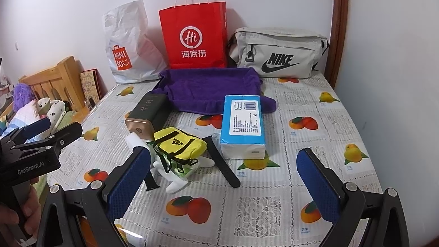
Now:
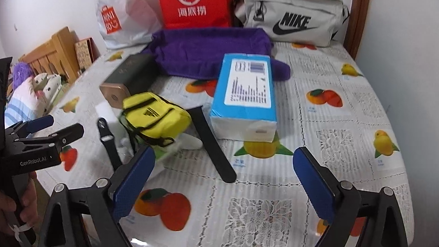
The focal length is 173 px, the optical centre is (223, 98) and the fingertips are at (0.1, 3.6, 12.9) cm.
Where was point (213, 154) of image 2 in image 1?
[223, 169]
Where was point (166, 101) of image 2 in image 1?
[186, 133]
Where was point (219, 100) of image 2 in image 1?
[225, 131]
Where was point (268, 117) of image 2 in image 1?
[260, 141]
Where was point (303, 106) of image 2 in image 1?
[286, 132]
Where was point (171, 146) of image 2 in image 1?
[194, 165]
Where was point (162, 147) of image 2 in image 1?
[190, 165]
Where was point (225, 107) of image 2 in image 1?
[230, 136]
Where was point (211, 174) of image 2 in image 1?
[223, 183]
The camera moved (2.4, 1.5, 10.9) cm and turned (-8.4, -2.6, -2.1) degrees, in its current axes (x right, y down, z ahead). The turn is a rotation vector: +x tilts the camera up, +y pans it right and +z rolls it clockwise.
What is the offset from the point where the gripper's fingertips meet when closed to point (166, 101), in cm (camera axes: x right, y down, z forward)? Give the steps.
Match in image 1: (186, 133)
Lens distortion: small
With the camera's turn undone = (186, 133) rotated by (8.4, 2.6, 2.1) degrees = (194, 106)
Shift in x = 194 - 166 = 28 px
Pixels from centre = 194 - 223 = -29 px
Depth = (focal length * move right - pixels from centre * move ahead) / shift = (173 * 2.4 - (-29) * 10.9) / 28 = (415.2 - (-316.1)) / 28 = 731.3 / 28 = 26.1 cm
Right of the camera: about -9.0 cm
Down from the camera: about 0.5 cm
From the fingertips = (right, down, depth) - fingertips = (-9.0, 0.5, 26.1) - (0.1, 3.6, 12.9) = (-9.1, -3.1, 13.2) cm
Between the fingers? no
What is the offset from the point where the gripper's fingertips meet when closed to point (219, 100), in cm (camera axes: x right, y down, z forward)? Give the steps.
Match in image 1: (225, 131)
Lens distortion: small
With the camera's turn undone = (225, 131) rotated by (8.4, 2.6, 2.1) degrees = (232, 105)
Shift in x = 232 - 219 = 13 px
Pixels from centre = 232 - 223 = 9 px
Depth = (focal length * move right - pixels from centre * move ahead) / shift = (173 * 2.4 - 9 * 10.9) / 13 = (415.2 - 98.1) / 13 = 317.1 / 13 = 24.4 cm
Right of the camera = (x - centre x) * depth / focal length = (219 - 223) * 24.4 / 173 = -0.6 cm
Down from the camera = (y - centre y) * depth / focal length = (100 - 98) * 24.4 / 173 = 0.3 cm
From the fingertips = (right, down, depth) - fingertips = (-0.6, 0.3, 24.4) - (0.1, 3.6, 12.9) = (-0.7, -3.3, 11.5) cm
Between the fingers? no
